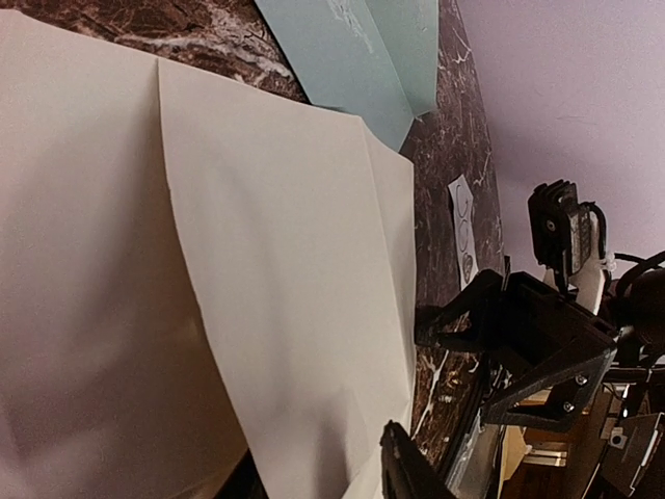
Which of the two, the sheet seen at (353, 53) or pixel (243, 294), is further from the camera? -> the sheet seen at (353, 53)
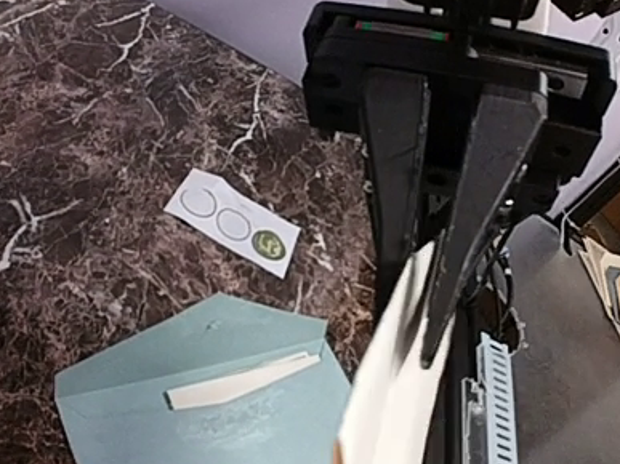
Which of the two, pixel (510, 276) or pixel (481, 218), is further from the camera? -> pixel (510, 276)
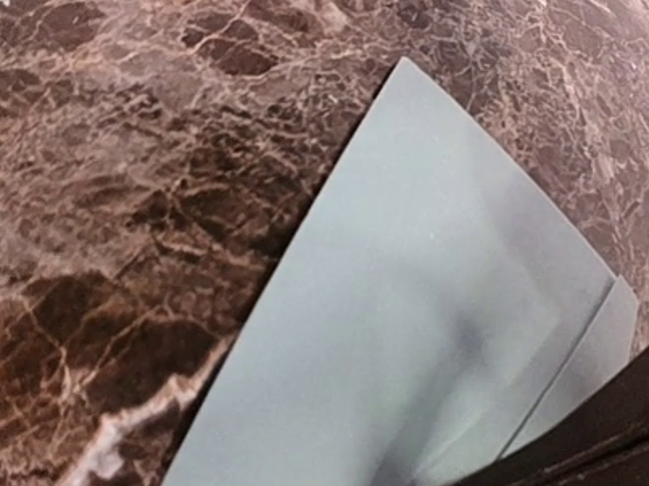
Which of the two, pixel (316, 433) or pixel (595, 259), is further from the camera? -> pixel (595, 259)
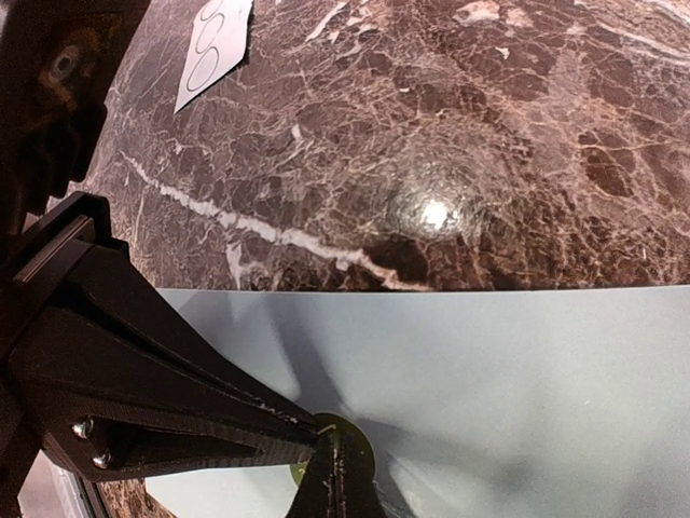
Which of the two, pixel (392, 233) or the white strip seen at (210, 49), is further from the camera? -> the white strip seen at (210, 49)
